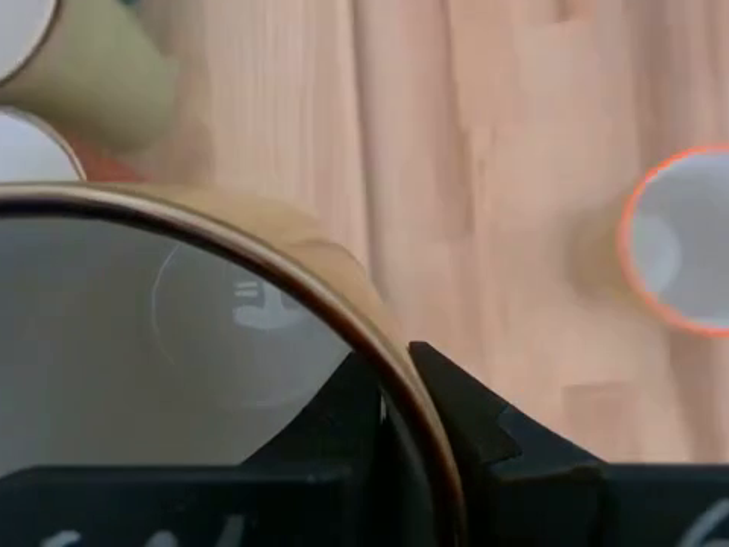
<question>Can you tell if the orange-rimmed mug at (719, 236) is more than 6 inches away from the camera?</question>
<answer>Yes.</answer>
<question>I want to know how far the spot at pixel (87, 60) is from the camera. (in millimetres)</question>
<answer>230 millimetres.</answer>
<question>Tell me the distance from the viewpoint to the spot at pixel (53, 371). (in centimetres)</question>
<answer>12.7 centimetres.</answer>
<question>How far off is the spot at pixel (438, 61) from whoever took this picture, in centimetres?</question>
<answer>34.3 centimetres.</answer>
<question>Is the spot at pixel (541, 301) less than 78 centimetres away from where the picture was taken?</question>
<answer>Yes.</answer>
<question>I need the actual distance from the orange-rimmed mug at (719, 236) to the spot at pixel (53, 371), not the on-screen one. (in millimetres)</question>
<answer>288 millimetres.</answer>
